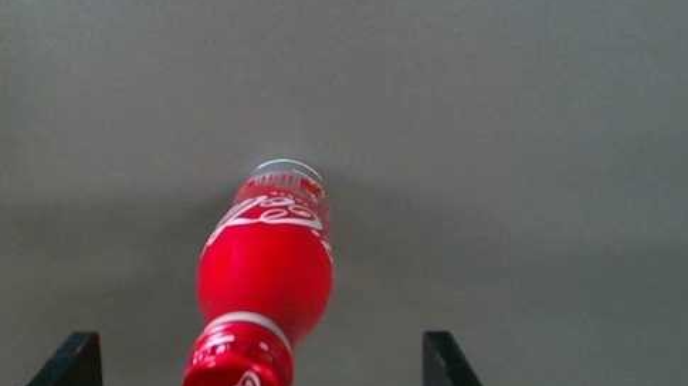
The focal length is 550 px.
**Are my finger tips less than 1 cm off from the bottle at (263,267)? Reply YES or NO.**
NO.

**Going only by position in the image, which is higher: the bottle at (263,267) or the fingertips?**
The bottle at (263,267).

